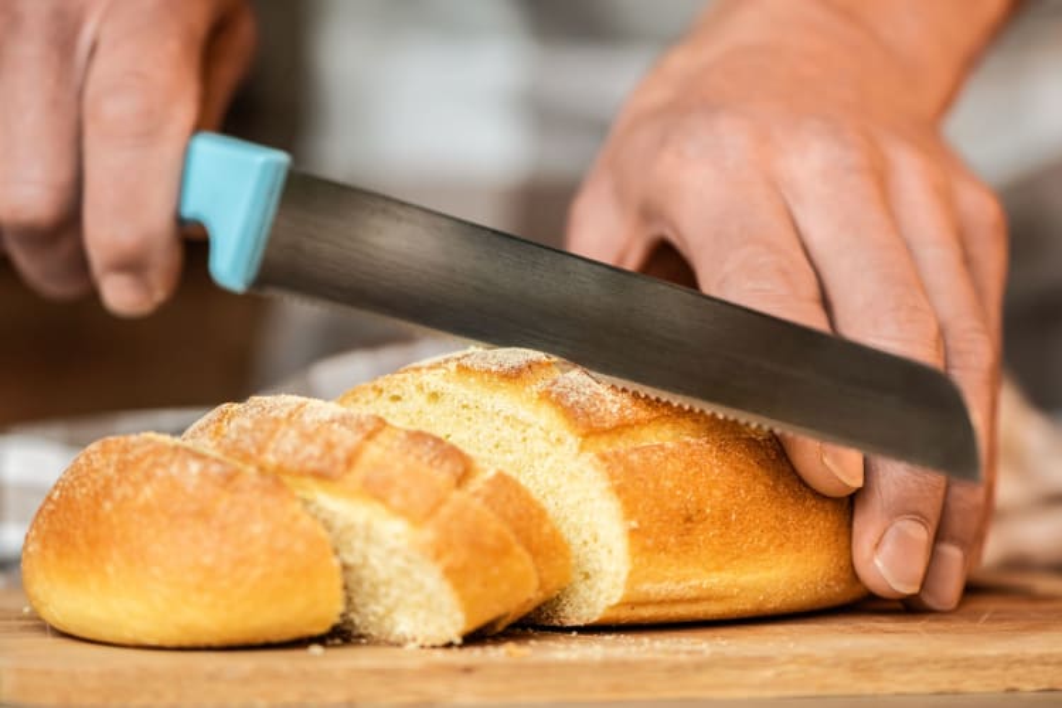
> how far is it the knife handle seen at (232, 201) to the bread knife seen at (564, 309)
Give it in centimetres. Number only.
9.1
